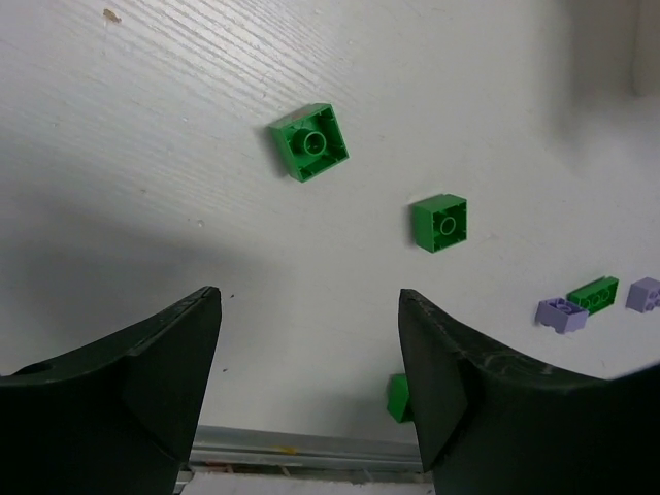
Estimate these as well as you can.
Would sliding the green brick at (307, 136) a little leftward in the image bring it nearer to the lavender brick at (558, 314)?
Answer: no
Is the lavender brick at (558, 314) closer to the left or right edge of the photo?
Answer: right
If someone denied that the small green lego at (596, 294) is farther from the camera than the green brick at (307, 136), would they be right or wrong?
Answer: wrong
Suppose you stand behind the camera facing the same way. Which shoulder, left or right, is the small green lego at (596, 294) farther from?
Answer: left
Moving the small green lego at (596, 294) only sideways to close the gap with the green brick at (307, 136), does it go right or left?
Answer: left
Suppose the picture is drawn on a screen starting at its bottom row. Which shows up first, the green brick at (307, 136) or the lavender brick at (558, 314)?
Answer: the lavender brick
